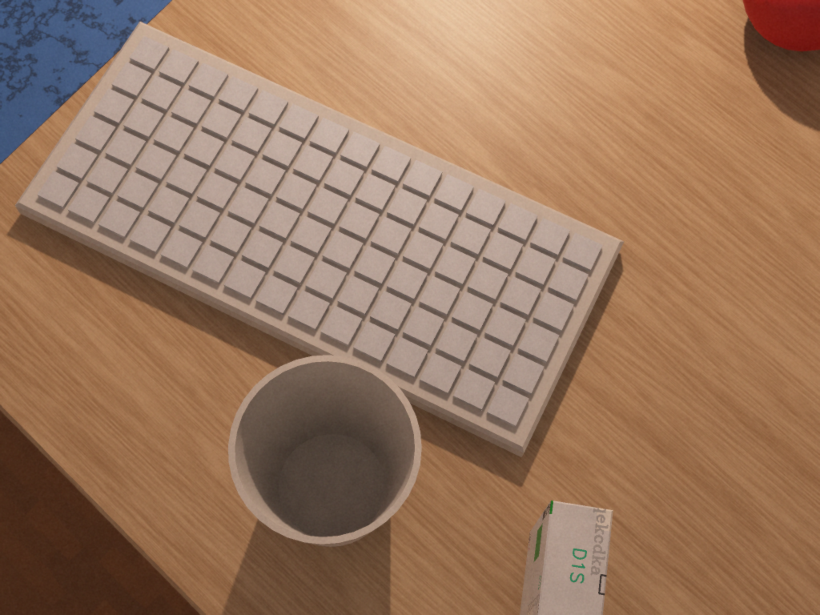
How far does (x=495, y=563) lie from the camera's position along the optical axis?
605mm

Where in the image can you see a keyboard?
[326, 233]

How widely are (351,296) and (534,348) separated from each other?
9.8cm

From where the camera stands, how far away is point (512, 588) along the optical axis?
23.65 inches

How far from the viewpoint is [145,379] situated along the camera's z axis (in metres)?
0.63

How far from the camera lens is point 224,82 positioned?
0.68 m

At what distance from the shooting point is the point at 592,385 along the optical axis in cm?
63.8

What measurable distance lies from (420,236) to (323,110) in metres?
0.09

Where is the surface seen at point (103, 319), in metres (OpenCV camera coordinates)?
(-0.162, 0.006, 0.644)

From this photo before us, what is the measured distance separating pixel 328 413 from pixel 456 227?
0.13 m

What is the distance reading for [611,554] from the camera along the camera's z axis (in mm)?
608

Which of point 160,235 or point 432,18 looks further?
point 432,18

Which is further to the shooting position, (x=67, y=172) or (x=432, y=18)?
(x=432, y=18)

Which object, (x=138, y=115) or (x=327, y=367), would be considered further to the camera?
(x=138, y=115)

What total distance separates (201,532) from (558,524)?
18.6cm

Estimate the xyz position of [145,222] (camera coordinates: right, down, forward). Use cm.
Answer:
(-14.1, -4.5, 64.6)

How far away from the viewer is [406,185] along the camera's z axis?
65.8 centimetres

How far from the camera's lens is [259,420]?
56.2 cm
